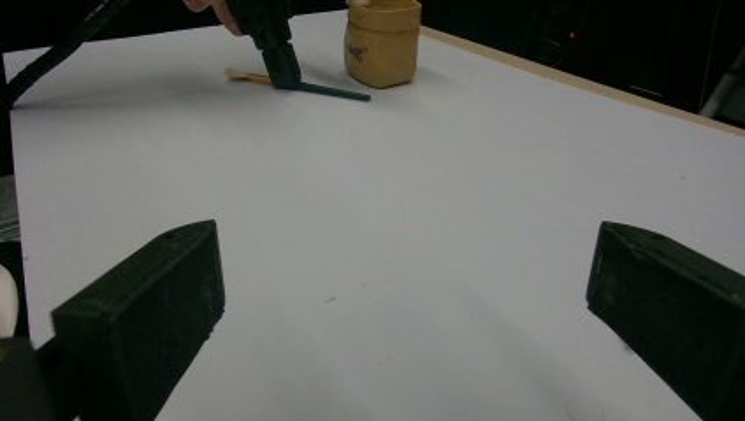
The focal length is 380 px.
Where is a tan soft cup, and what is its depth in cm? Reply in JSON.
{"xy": [382, 39], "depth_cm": 37.1}
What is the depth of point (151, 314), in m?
0.063
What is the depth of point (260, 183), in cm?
26.5
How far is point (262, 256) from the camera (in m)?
0.211
